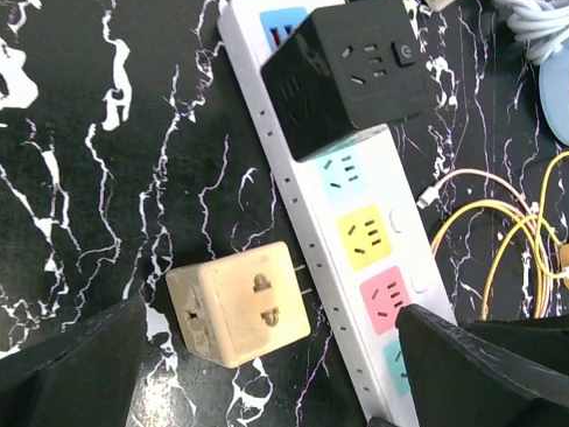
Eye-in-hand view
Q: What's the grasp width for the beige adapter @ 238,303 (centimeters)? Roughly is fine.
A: About 5 cm.
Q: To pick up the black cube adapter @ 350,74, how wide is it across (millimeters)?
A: 80 mm, roughly.
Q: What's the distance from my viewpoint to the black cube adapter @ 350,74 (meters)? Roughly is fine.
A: The camera is 0.21 m from the black cube adapter @ 350,74.
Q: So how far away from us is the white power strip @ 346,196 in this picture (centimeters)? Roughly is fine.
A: Around 27 cm.
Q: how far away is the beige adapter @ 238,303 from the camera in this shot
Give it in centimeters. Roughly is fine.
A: About 20 cm from the camera.
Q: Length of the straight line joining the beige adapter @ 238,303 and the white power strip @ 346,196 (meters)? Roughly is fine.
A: Approximately 0.11 m.
